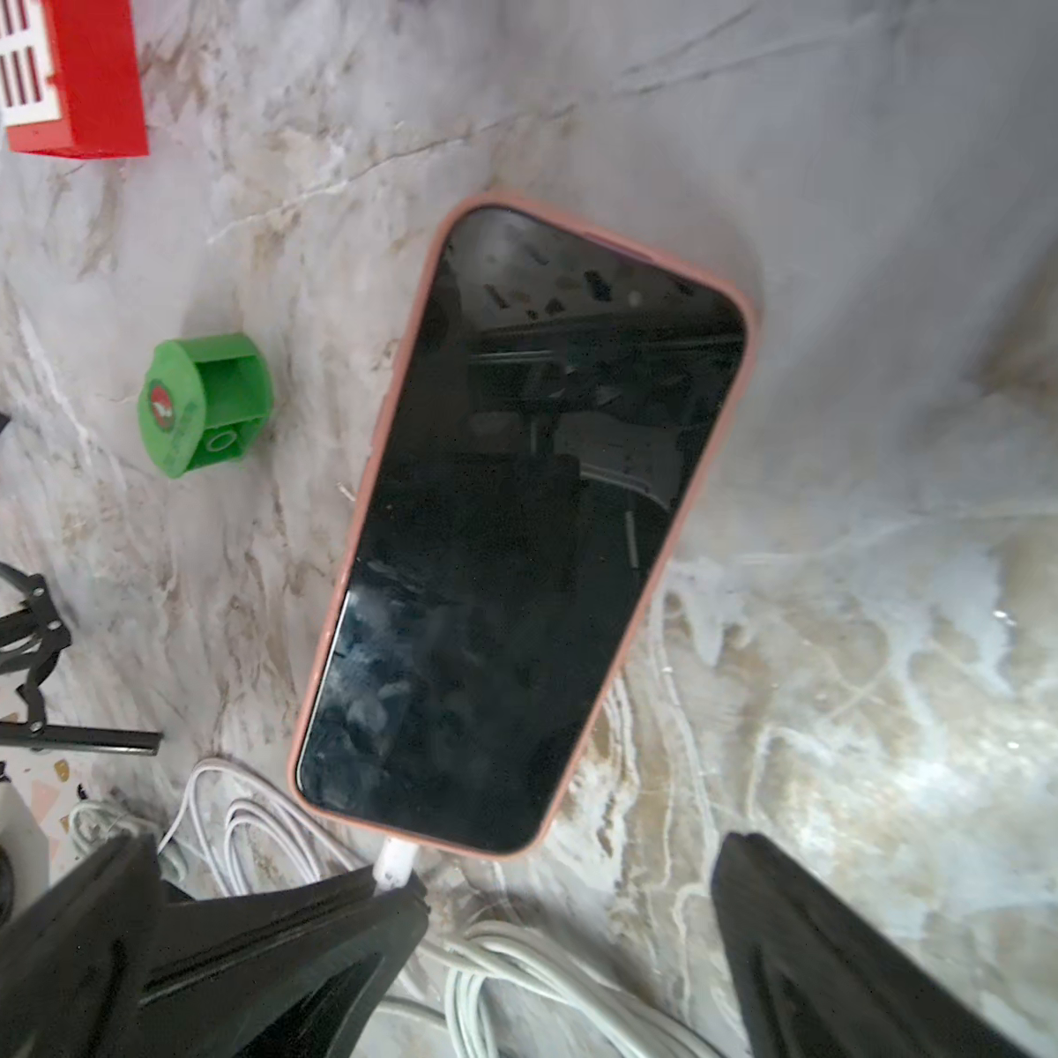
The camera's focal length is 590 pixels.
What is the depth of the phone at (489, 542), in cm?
13.6
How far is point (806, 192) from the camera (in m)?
0.121
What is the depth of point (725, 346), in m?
0.120
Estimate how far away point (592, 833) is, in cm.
20.7
